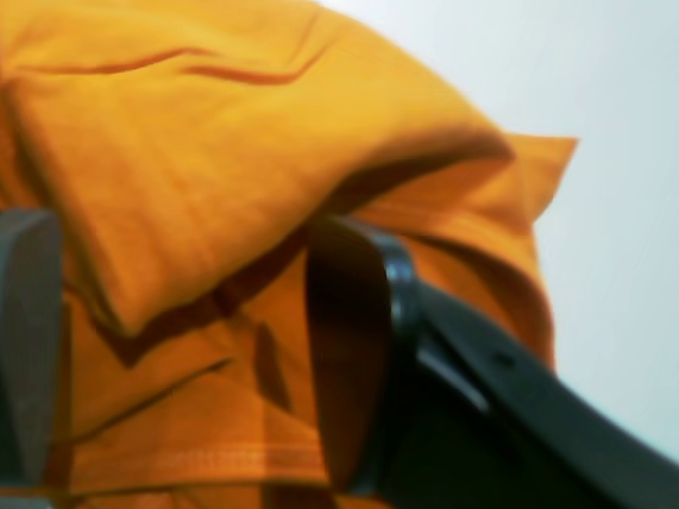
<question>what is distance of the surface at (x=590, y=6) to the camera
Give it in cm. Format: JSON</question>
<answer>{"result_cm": 27.0}</answer>
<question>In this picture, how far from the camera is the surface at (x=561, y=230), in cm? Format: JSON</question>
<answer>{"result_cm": 24.1}</answer>
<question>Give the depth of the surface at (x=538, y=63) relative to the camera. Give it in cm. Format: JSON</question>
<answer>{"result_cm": 25.8}</answer>
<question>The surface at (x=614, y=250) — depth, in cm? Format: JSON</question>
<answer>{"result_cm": 24.4}</answer>
